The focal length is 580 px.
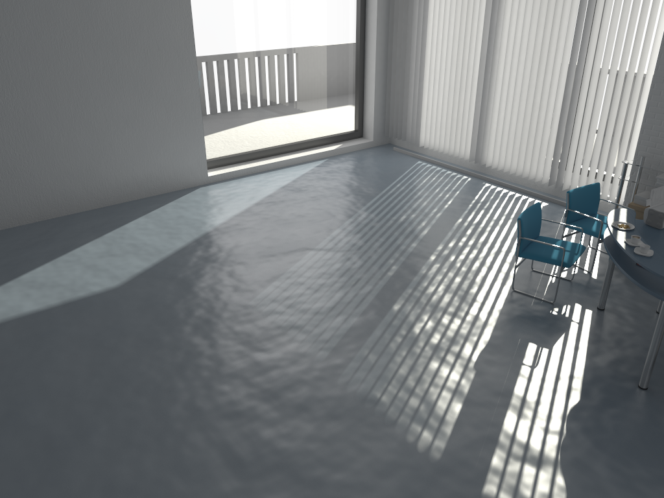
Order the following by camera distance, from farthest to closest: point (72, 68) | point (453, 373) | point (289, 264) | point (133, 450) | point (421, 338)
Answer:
point (72, 68), point (289, 264), point (421, 338), point (453, 373), point (133, 450)

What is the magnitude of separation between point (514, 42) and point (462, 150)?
1700 millimetres

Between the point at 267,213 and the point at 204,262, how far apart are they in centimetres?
141

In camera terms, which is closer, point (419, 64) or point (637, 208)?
point (637, 208)

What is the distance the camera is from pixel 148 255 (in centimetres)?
594

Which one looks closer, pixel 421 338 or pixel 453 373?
pixel 453 373

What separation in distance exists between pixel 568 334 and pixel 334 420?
2.13 metres

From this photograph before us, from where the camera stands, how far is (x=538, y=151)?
7.46m

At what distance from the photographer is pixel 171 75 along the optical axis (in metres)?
7.11

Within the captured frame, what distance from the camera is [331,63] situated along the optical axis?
29.2ft

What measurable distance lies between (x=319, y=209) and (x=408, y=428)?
383 cm

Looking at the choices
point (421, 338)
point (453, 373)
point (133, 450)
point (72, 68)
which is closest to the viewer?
point (133, 450)

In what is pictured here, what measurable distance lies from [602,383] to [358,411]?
1771mm

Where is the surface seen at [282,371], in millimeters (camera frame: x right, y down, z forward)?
(-364, 901, 4217)

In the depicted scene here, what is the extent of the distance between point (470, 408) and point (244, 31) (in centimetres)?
605

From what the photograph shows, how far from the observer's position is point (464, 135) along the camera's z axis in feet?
27.2

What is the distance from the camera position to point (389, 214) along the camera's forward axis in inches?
272

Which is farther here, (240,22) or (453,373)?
(240,22)

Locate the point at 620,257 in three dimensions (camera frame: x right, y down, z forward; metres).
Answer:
(2.11, 0.06, 4.19)

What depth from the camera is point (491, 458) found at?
3465 millimetres

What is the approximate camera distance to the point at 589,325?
4757mm

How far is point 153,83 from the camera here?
23.0 ft

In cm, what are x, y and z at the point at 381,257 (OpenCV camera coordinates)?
(51, 8, 590)
